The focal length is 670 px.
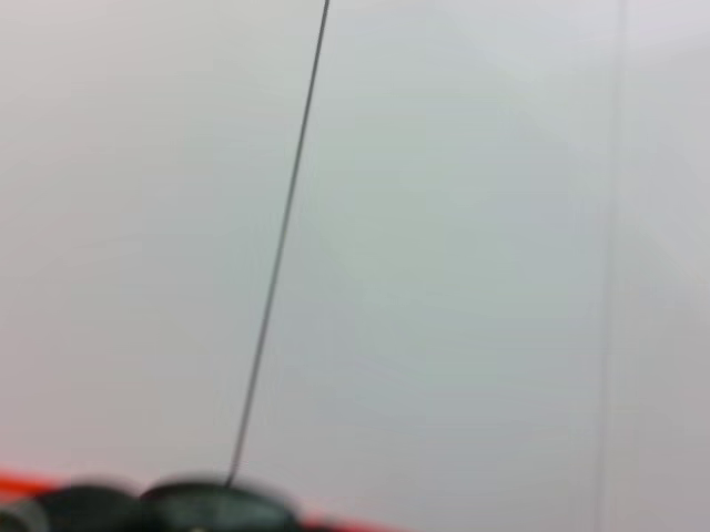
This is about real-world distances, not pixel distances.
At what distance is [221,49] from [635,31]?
0.547 meters

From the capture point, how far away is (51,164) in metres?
0.531

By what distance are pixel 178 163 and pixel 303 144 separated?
12.0 cm

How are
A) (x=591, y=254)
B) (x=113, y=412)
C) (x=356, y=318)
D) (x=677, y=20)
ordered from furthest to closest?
(x=677, y=20)
(x=591, y=254)
(x=356, y=318)
(x=113, y=412)

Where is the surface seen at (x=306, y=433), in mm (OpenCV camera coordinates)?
(-35, 139, 570)

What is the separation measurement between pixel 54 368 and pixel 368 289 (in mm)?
271

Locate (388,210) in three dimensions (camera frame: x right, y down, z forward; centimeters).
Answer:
(3.9, -5.8, 65.3)

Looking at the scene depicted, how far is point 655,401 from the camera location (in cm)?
74.3

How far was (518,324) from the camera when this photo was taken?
27.10 inches

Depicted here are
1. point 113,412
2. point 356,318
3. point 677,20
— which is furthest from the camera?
point 677,20

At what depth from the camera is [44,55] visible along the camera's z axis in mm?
549

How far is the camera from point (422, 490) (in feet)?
1.983

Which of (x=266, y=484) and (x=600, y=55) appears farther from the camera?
(x=600, y=55)

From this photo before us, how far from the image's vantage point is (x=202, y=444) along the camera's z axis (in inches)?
20.87

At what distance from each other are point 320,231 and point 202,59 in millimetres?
185

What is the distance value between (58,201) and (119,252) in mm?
59

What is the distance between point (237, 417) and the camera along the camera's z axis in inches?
21.54

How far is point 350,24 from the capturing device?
2.240 feet

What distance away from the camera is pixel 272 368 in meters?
0.569

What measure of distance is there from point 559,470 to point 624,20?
1.848 feet

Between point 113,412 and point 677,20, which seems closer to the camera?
point 113,412

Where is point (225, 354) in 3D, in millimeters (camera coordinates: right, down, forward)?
(-100, 69, 554)
